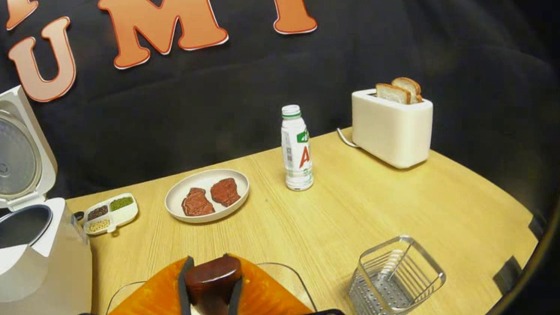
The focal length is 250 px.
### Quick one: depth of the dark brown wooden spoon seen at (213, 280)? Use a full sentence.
The dark brown wooden spoon seen at (213, 280) appears at a camera distance of 98 mm.

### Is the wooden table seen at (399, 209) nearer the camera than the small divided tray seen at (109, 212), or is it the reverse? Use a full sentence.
In the comparison between the wooden table seen at (399, 209) and the small divided tray seen at (109, 212), the closer to the camera is the wooden table.

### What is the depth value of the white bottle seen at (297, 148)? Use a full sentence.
The distance between the camera and the white bottle seen at (297, 148) comes out to 465 mm.

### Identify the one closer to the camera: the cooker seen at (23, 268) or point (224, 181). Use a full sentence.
Comparing how far the cooker seen at (23, 268) and point (224, 181) are from the camera, the nearer is the cooker seen at (23, 268).

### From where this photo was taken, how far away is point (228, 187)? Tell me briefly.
The depth of point (228, 187) is 543 mm.

